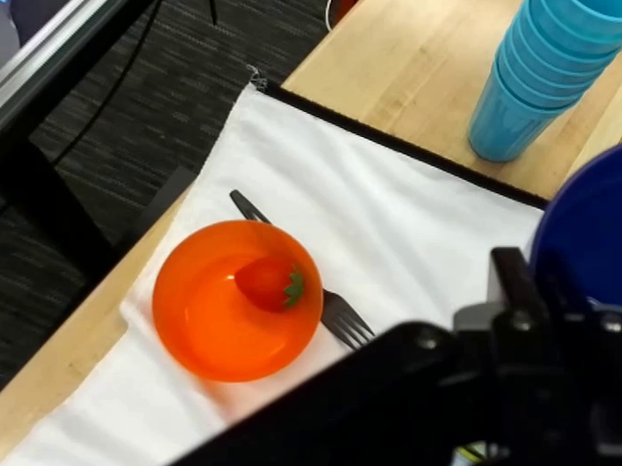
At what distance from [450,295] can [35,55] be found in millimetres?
420

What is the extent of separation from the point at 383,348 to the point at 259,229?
0.400 metres

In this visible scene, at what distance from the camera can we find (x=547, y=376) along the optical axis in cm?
9.8

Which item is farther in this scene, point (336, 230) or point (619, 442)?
point (336, 230)

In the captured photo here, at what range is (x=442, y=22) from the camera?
24.91 inches

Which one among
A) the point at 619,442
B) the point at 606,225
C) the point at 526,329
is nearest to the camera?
the point at 619,442

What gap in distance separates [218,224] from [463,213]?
0.688 ft

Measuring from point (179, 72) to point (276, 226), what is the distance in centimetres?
121.6

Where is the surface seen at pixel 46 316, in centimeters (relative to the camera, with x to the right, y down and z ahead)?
(-52.0, 16.7, 141.9)

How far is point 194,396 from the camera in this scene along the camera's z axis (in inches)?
19.85

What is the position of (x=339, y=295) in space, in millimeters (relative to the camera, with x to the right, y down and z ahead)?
(24, 51, 533)

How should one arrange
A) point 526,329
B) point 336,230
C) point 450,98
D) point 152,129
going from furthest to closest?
point 152,129 > point 450,98 > point 336,230 > point 526,329

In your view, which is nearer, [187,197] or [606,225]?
[606,225]

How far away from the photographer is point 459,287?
542 millimetres

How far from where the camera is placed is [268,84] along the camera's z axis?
23.08 inches

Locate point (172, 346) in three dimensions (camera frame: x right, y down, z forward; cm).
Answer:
(-9.6, 8.0, 48.7)

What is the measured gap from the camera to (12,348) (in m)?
1.394

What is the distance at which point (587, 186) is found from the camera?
0.609ft

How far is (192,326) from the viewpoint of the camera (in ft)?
1.685

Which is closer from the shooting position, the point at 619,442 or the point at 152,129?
the point at 619,442

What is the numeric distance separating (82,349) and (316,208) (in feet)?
0.673

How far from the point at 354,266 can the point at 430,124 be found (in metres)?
0.155

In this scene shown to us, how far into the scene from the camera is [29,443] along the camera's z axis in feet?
1.599
